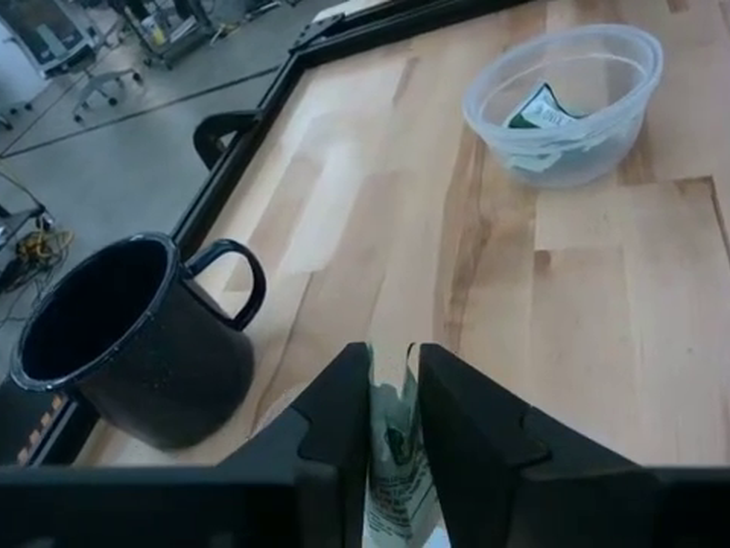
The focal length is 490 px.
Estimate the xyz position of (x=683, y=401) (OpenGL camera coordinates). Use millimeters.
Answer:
(126, -50, -197)

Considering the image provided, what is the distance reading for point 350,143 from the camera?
1.408 feet

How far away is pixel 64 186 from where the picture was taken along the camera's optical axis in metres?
3.090

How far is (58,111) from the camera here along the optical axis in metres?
4.072

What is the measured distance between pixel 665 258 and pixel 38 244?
316.5 centimetres

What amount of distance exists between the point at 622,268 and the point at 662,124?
0.115m

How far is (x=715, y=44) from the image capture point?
1.072 feet

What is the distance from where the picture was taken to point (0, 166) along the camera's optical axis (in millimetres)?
3623

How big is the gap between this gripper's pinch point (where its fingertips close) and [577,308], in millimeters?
163

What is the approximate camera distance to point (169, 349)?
23.7 cm

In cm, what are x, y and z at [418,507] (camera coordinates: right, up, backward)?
(1.0, -4.6, -9.6)

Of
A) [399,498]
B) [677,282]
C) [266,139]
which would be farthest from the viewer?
[266,139]

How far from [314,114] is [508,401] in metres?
0.460

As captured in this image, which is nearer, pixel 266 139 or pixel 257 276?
pixel 257 276

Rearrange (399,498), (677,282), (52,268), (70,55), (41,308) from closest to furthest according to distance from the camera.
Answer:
1. (399,498)
2. (677,282)
3. (41,308)
4. (52,268)
5. (70,55)

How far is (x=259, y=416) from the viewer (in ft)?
0.898

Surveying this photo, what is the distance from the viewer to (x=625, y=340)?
222 millimetres

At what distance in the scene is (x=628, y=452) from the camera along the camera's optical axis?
0.192 meters

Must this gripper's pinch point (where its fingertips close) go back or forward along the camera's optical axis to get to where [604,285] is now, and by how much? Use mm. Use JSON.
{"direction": "forward", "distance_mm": 135}

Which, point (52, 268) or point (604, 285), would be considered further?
point (52, 268)

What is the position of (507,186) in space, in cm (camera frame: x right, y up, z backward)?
(9.0, 5.6, -31.7)

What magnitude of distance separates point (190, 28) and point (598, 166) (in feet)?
13.445

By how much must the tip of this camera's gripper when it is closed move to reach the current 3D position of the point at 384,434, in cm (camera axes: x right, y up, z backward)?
(-0.3, -0.9, 2.0)

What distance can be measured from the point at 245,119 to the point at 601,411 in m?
0.420

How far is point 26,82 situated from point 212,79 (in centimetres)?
168.3

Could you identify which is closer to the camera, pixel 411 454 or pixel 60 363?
pixel 411 454

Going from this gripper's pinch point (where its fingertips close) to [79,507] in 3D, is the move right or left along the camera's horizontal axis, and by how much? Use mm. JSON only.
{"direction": "left", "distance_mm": 27}
